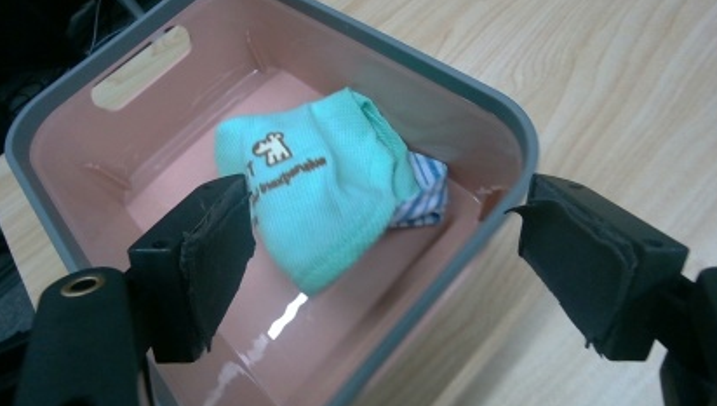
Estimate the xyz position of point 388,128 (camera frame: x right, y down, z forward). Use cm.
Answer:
(2.0, -4.8, 24.4)

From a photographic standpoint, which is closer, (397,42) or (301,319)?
(397,42)

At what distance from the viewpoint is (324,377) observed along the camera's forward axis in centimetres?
21.9

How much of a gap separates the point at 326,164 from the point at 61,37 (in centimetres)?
190.3

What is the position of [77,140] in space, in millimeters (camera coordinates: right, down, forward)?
(-199, -44, 266)

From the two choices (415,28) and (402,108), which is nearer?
(402,108)

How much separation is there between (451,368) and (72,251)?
0.210 meters

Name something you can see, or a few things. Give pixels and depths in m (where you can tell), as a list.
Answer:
- sock (326,194): 0.205 m
- blue striped cloth (423,194): 0.226 m
- slot handle (140,67)
- printed dog logo (272,150): 0.225 m

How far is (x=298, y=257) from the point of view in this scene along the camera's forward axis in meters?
0.195

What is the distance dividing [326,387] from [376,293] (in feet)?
0.199

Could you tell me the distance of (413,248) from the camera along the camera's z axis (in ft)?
0.791

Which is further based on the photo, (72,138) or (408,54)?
(72,138)

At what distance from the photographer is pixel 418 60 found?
0.199 m

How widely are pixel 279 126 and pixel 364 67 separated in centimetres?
6.6

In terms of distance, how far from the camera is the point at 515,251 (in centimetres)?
22.7

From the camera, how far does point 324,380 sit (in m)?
0.219

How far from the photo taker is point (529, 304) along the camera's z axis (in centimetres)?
21.3

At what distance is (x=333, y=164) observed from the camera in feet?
0.701
